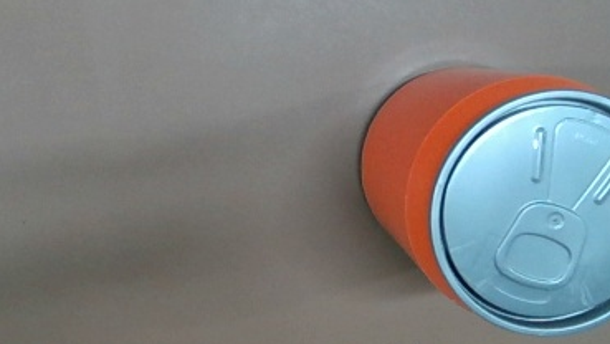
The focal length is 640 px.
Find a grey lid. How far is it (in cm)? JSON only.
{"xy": [557, 195], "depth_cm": 41.5}
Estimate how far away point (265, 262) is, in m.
0.636
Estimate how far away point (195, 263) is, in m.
0.637
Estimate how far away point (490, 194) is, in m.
0.418
